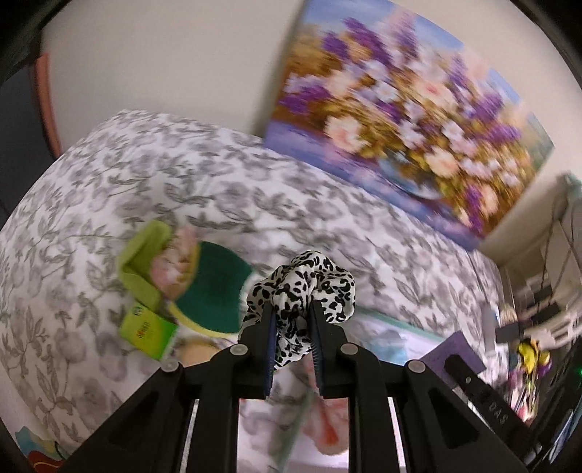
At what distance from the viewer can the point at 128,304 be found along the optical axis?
0.721 feet

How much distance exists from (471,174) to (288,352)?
481 mm

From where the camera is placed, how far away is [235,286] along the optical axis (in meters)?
0.237

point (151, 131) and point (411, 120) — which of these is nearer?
point (411, 120)

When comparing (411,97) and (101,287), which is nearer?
(101,287)

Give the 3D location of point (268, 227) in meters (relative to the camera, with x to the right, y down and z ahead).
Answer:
(-0.033, -0.034, 0.334)

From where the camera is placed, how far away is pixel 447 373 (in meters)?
0.144

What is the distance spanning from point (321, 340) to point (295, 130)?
0.414m

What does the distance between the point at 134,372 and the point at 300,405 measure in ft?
0.654

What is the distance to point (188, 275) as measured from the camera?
0.212 meters

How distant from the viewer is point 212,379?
0.199ft

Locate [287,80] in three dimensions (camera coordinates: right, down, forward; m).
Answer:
(-0.005, -0.314, 0.326)

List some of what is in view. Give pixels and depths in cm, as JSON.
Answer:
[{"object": "black-and-white spotted scrunchie", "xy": [309, 287], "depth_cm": 12.8}, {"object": "lime cloth", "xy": [142, 262], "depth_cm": 22.7}, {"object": "green sponge", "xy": [215, 287], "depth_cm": 21.8}]

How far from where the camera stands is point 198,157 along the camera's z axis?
14.90 inches

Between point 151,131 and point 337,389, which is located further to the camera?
point 151,131

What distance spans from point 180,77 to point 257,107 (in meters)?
0.232

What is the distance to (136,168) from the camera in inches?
13.00

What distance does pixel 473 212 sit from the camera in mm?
380
